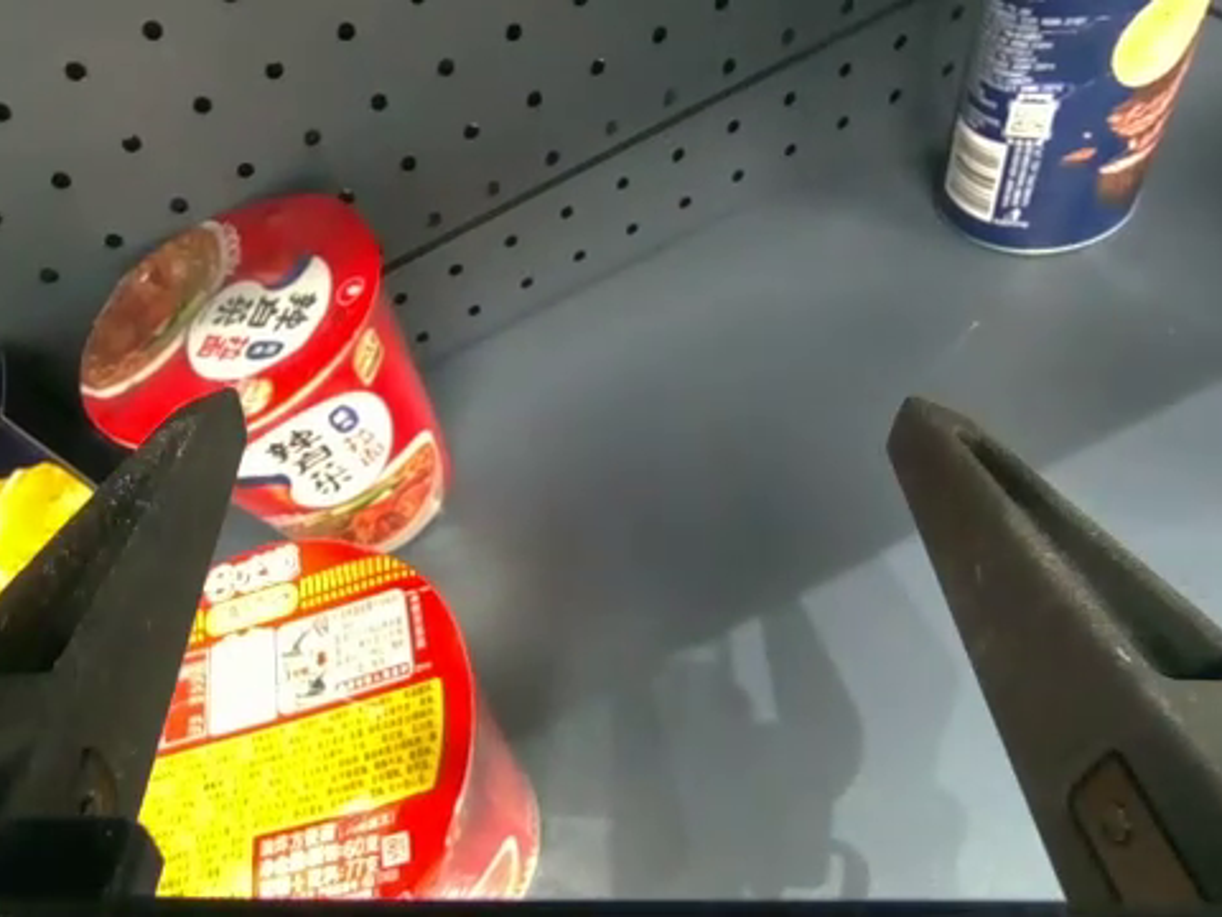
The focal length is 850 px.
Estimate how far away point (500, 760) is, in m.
0.19
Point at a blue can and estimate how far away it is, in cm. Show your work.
Pixel: (1080, 62)
Edge pixels: (965, 86), (1157, 140)
Size in pixels = √((1157 - 965)² + (140 - 86)²) = 199 px
Real size ≈ 6.1 cm
Distance = focal length · real size / size in pixels = 850 · 6.1 / 199 = 26.1 cm
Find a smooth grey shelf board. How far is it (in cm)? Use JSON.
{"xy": [673, 561], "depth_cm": 27.8}
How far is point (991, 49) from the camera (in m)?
0.26
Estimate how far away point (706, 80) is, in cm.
30.7
